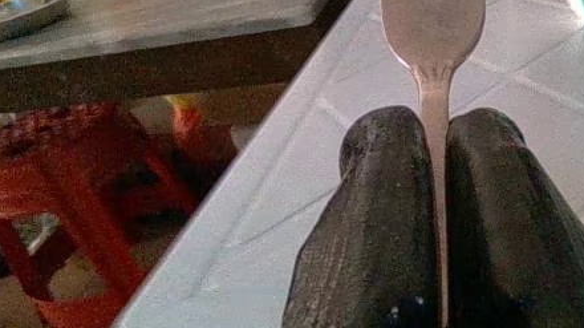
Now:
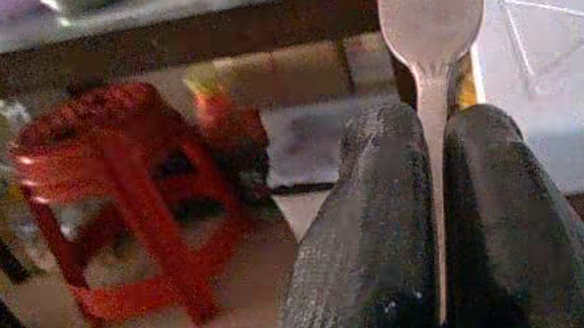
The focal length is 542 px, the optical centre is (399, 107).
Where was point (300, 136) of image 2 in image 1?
hidden
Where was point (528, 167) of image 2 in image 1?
on the gripper
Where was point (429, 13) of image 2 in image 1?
moved
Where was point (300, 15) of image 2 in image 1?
[197, 61]
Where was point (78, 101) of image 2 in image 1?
[44, 111]
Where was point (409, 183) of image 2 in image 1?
on the gripper
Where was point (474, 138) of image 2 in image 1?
on the gripper
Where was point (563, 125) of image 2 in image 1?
out of view
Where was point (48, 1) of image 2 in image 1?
out of view
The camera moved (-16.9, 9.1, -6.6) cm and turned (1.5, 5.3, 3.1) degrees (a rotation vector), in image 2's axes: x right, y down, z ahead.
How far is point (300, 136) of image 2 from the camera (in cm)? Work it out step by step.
In image 1: hidden, so can't triangulate
Depth by eye: about 118.0 cm
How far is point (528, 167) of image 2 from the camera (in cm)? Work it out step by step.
In image 1: it moves with the camera, so can't triangulate
Depth by eye: about 7.5 cm
